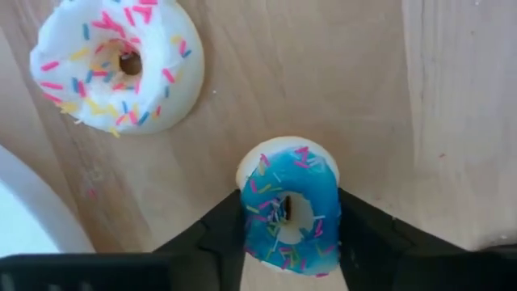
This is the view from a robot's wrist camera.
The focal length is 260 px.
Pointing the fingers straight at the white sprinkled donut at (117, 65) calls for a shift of 58 millimeters left and 51 millimeters up.
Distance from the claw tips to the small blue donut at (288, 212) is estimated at 17 millimeters.
